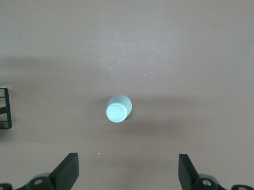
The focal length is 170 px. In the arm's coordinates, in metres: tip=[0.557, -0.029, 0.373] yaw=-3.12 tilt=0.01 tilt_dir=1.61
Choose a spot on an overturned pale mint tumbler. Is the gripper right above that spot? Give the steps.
Overturned pale mint tumbler: pixel (118, 108)
Where the gripper would land: (137, 100)
Offset right in the picture ≈ -0.047 m
Offset up in the picture ≈ -0.009 m
Picture right, in the arm's axes = (cos(yaw), sin(yaw)) = (cos(-3.12), sin(-3.12)) = (-1.000, -0.022)
Picture up, in the arm's axes = (-sin(yaw), cos(yaw)) = (0.022, -1.000)
Move = offset right × picture right + offset up × picture up = -0.047 × (-1.000, -0.022) + (-0.009) × (0.022, -1.000) = (0.047, 0.010) m
Goal = tip + move = (0.557, -0.029) + (0.047, 0.010) = (0.604, -0.019) m
Length of the move = √(0.047² + 0.010²) = 0.048 m
Lined up (within 0.02 m)? 0.048 ≥ 0.02, so no
